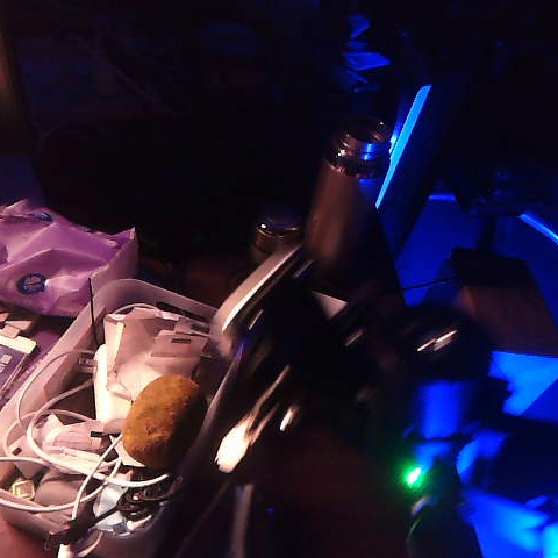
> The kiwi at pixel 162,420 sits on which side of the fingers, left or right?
left
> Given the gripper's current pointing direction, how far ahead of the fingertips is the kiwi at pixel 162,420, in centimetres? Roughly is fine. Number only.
23
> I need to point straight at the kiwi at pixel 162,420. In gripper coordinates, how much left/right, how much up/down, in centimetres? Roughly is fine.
left by 9; down by 20
